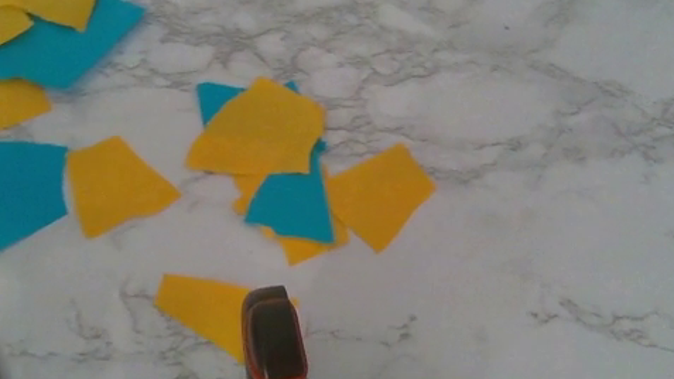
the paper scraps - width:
6.7 cm
